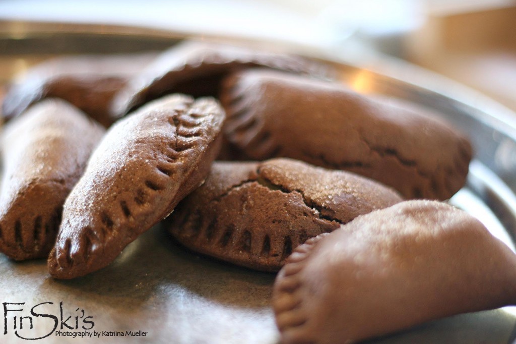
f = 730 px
**Please tell me the depth of the brown pastry dough seen at (342, 131) as seen from the camera. I need it in inches.**
10.6

**Please tell me the depth of the spot at (7, 233) as seen from the camera. I need it in inches.**
9.2

**Please tell me the depth of the spot at (414, 136) as seen from the camera. I need it in inches.**
10.8

**Please tell me the depth of the spot at (108, 101) as seen from the camera. I need it in inches.**
13.0

**Please tell me the depth of the spot at (109, 213) as seen from the camera. I need it in inches.**
8.6

